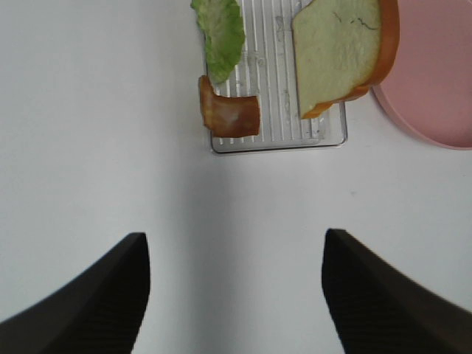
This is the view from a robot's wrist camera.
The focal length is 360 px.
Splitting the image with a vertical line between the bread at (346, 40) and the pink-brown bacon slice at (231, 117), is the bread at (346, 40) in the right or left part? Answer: Right
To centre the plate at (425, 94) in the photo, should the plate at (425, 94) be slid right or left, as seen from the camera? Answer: Left
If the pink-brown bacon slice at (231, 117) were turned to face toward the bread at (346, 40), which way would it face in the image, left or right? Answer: Right
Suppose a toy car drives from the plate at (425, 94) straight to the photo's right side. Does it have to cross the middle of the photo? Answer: No
